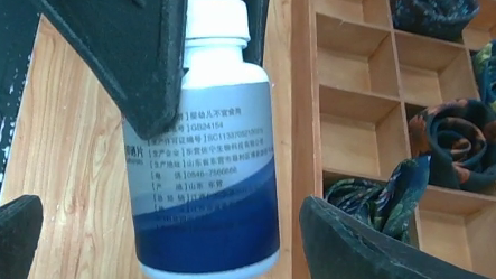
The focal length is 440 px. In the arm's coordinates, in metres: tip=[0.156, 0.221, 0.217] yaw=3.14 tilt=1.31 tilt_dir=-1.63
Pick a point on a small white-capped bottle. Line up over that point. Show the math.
Small white-capped bottle: at (203, 178)
Going straight down, the gripper lands at: (169, 207)
Error right in the image: about 0.005 m
Error up in the image: about 0.000 m
Image right, in the arm's axes = (cos(yaw), sin(yaw)) = (cos(3.14), sin(3.14)) = (-1.000, 0.002)
Image up, in the arm's axes = (-sin(yaw), cos(yaw)) = (-0.002, -1.000)
Move = error right * image right + error up * image up = 0.005 * (-1.000, 0.002) + 0.000 * (-0.002, -1.000) = (-0.005, 0.000) m
Target = tip + move = (0.156, 0.221) + (-0.005, 0.000) = (0.151, 0.221) m
Distance to move = sqrt((-0.005)^2 + 0.000^2) = 0.005 m
Lined up already (within 0.02 m)? 0.005 < 0.02, so yes
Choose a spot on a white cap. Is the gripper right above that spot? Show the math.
White cap: at (212, 16)
Going straight down, the gripper lands at: (169, 207)
Error right in the image: about 0.004 m
Error up in the image: about 0.044 m
Image right, in the arm's axes = (cos(yaw), sin(yaw)) = (cos(3.14), sin(3.14)) = (-1.000, 0.002)
Image up, in the arm's axes = (-sin(yaw), cos(yaw)) = (-0.002, -1.000)
Move = error right * image right + error up * image up = 0.004 * (-1.000, 0.002) + 0.044 * (-0.002, -1.000) = (-0.004, -0.044) m
Target = tip + move = (0.156, 0.221) + (-0.004, -0.044) = (0.152, 0.177) m
Distance to move = sqrt((-0.004)^2 + (-0.044)^2) = 0.044 m
Lined up (within 0.02 m)? 0.044 >= 0.02, so no
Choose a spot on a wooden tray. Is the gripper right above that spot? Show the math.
Wooden tray: at (366, 74)
Going straight down, the gripper lands at: (169, 207)
Error right in the image: about 0.242 m
Error up in the image: about 0.226 m
Image right, in the arm's axes = (cos(yaw), sin(yaw)) = (cos(3.14), sin(3.14)) = (-1.000, 0.002)
Image up, in the arm's axes = (-sin(yaw), cos(yaw)) = (-0.002, -1.000)
Move = error right * image right + error up * image up = 0.242 * (-1.000, 0.002) + 0.226 * (-0.002, -1.000) = (-0.242, -0.226) m
Target = tip + move = (0.156, 0.221) + (-0.242, -0.226) = (-0.086, -0.005) m
Distance to move = sqrt((-0.242)^2 + (-0.226)^2) = 0.331 m
Lined up (within 0.02 m)? 0.331 >= 0.02, so no
